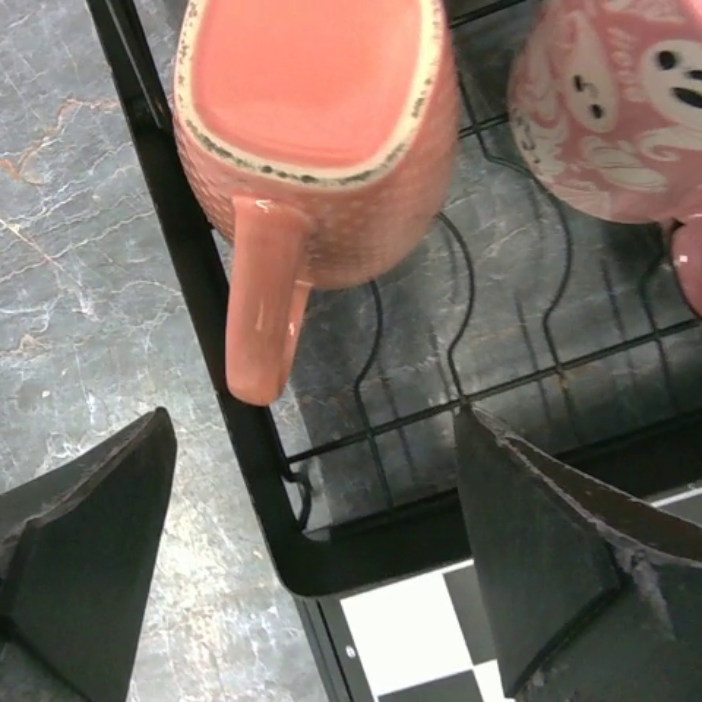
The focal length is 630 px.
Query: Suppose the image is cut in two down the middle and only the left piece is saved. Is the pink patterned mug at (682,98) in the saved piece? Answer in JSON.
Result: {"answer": "no"}
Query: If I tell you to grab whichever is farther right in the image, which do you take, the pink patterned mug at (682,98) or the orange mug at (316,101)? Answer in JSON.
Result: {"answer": "the pink patterned mug"}
